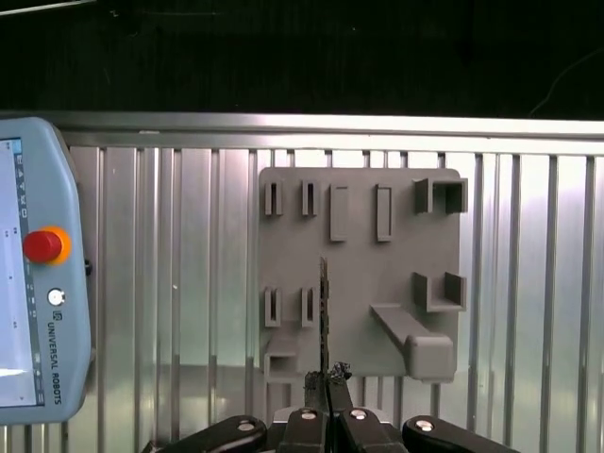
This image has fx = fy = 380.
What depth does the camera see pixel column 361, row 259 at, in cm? 38.4
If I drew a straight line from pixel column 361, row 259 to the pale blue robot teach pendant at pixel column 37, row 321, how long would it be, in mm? 322
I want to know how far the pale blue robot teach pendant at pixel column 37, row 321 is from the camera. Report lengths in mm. 355
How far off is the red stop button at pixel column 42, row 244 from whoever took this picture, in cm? 33.0
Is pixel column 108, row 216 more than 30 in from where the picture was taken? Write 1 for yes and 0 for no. 0
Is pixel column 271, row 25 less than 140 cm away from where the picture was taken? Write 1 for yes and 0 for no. 1
